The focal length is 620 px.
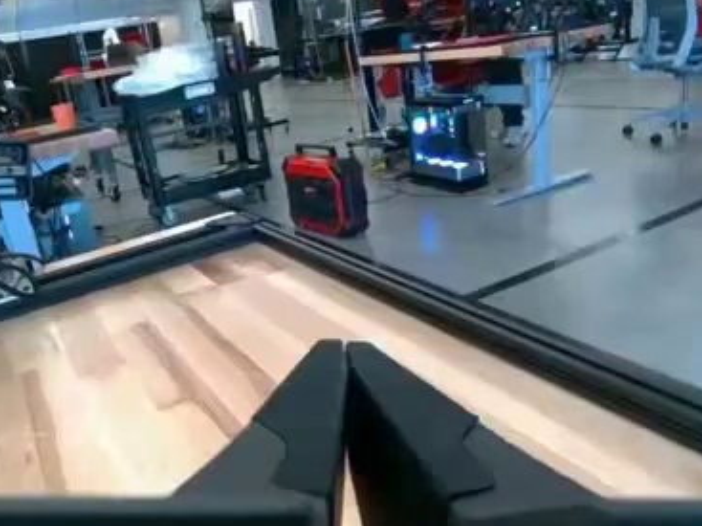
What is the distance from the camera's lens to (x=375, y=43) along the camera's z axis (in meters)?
4.18

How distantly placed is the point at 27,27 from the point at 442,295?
3.90 metres

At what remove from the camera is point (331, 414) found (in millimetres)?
75

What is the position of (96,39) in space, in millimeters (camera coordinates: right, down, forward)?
(-1570, -1381, 3683)

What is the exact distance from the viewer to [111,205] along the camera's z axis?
3757 mm

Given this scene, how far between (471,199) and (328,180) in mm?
929

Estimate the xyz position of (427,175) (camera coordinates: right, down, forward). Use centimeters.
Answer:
(46.4, -54.7, 391.7)

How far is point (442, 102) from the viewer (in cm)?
368.3

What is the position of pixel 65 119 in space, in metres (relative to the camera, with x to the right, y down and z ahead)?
(-1.216, -0.613, 2.536)

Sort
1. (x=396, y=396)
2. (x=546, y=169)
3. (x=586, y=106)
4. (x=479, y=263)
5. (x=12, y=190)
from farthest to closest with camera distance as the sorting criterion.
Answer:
(x=586, y=106), (x=546, y=169), (x=479, y=263), (x=12, y=190), (x=396, y=396)

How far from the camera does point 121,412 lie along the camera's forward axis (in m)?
0.46

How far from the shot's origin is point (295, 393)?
8.1 cm

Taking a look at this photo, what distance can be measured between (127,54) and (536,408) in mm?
3843

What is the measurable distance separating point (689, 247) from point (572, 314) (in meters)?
0.77

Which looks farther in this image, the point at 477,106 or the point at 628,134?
the point at 628,134

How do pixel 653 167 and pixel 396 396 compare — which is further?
pixel 653 167

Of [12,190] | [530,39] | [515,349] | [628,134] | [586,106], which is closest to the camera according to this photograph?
[515,349]

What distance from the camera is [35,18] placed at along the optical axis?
356.6cm

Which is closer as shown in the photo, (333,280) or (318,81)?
(333,280)

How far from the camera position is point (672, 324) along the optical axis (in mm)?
2054

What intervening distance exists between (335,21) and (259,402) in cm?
434.8

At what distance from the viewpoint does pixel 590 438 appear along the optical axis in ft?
1.21

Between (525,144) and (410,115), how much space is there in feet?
2.33
